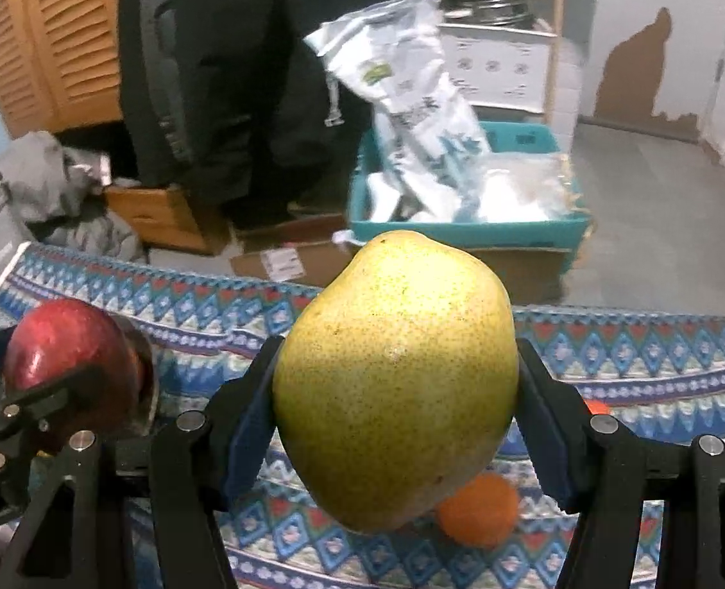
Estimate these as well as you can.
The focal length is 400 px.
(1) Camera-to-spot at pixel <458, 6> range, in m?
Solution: 0.640
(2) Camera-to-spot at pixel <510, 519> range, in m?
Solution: 0.246
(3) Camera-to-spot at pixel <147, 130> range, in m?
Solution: 0.623
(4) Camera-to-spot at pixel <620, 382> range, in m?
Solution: 0.330
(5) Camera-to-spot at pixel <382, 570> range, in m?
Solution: 0.265
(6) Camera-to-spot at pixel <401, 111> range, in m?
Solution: 0.508
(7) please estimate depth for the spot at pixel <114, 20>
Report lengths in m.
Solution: 0.526
